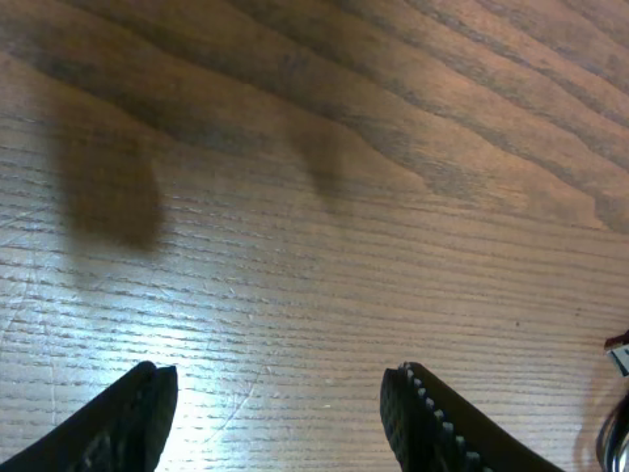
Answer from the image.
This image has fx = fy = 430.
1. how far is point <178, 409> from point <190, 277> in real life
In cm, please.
5
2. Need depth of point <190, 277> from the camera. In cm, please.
12
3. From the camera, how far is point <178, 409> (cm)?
13
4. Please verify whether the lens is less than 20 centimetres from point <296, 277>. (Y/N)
Y
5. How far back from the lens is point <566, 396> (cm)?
21
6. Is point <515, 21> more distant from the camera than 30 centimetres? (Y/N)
N
